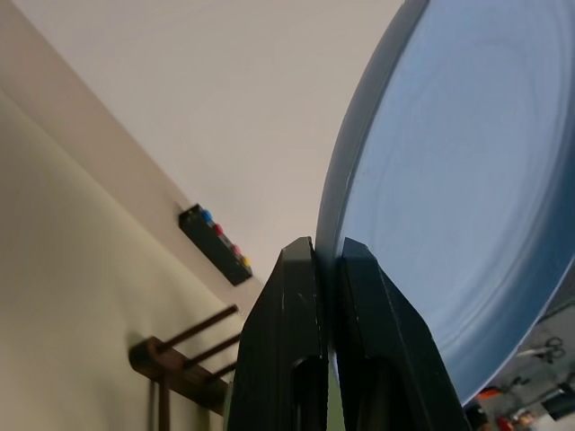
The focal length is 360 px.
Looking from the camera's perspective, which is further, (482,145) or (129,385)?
(129,385)

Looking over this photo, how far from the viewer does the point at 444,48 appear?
107mm

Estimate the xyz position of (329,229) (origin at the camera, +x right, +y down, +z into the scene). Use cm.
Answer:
(0.9, 0.3, 8.2)

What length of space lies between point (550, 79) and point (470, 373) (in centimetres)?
14.8

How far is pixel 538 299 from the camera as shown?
0.202 m

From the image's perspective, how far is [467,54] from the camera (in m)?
0.116

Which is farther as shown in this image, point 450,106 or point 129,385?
point 129,385

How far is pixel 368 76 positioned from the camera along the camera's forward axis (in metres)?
0.079

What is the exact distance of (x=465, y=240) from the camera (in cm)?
16.6

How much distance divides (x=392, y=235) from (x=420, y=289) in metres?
0.042

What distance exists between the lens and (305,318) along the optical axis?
6.5 centimetres

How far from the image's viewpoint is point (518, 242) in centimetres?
19.5

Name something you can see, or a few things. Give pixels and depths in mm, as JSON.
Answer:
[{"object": "wooden dish rack", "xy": [184, 364], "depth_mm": 326}]

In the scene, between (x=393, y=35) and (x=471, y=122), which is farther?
(x=471, y=122)

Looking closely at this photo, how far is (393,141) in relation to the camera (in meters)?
0.110

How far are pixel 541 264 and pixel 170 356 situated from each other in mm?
291

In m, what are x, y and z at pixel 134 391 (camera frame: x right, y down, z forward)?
(-0.124, 0.140, 0.279)

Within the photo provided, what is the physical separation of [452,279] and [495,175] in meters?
0.053
